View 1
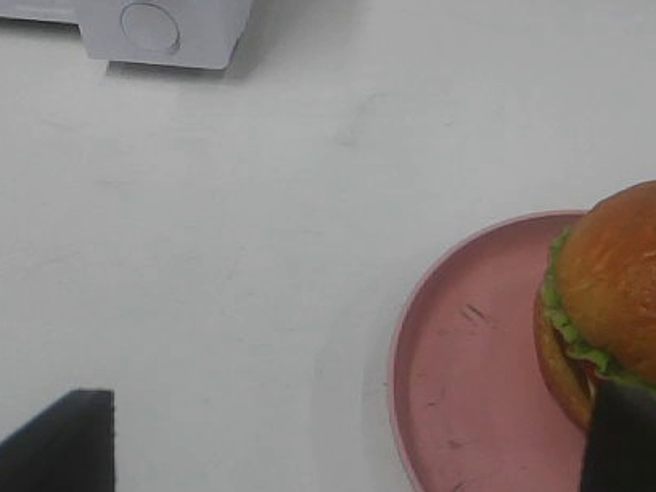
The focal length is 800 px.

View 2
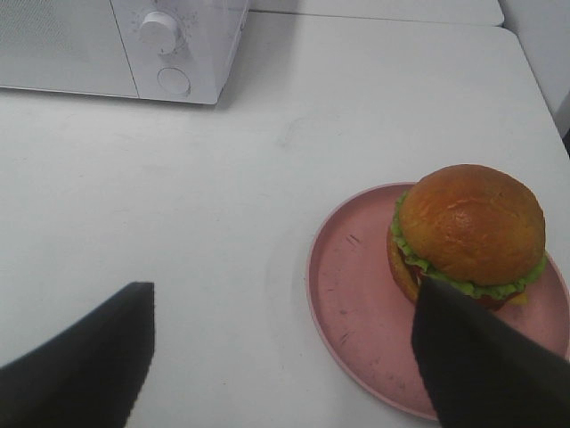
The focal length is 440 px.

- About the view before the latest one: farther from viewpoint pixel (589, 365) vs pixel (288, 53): pixel (288, 53)
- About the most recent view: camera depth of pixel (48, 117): 52.8 cm
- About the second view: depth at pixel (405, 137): 51.2 cm
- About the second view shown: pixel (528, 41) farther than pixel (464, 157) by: 12.5 cm
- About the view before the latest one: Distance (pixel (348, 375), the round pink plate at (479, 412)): 6.6 cm
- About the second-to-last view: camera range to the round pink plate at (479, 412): 37.8 cm
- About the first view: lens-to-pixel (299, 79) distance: 54.1 cm
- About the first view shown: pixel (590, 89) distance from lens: 53.2 cm
